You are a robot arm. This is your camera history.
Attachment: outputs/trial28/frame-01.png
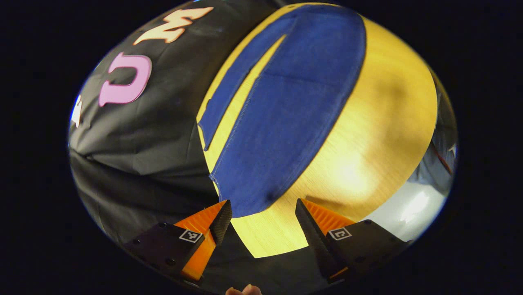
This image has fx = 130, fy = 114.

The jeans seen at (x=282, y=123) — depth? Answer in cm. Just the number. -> 20.1
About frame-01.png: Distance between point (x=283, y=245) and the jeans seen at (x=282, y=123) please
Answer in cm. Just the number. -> 22.7
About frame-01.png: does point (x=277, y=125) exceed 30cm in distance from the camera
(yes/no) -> no
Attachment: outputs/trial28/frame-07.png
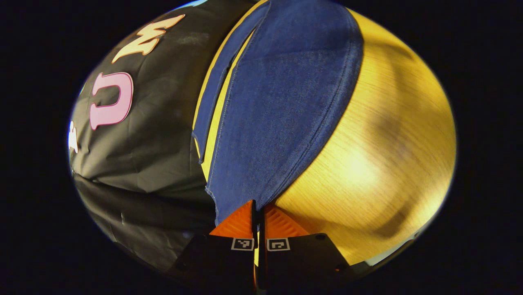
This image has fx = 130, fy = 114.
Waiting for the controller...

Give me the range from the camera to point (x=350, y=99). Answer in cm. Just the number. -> 7.0
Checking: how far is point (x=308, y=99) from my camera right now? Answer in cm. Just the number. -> 9.5
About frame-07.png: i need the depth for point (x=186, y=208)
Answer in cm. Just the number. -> 56.7
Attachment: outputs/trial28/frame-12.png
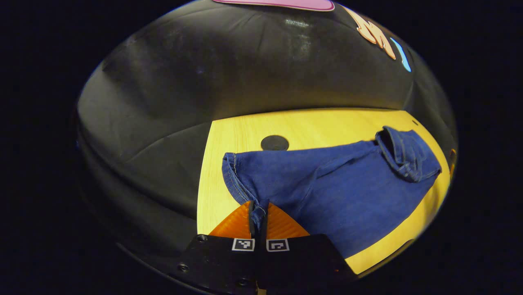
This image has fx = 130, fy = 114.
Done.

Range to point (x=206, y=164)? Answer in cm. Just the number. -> 22.7
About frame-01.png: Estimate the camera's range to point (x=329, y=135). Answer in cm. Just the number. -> 14.7
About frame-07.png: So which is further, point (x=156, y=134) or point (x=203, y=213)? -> point (x=203, y=213)
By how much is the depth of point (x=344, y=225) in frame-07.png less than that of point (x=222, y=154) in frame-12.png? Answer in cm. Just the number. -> 17.3
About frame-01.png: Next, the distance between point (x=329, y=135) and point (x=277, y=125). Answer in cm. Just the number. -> 8.7
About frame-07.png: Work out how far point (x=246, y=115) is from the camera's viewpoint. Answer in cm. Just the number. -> 16.3
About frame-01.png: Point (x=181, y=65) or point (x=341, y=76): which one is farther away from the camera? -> point (x=181, y=65)
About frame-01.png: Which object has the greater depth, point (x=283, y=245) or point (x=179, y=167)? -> point (x=179, y=167)
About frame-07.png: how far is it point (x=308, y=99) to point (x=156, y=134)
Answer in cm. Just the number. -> 57.9
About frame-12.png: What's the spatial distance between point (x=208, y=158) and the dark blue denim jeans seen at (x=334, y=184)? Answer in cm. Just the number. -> 23.0
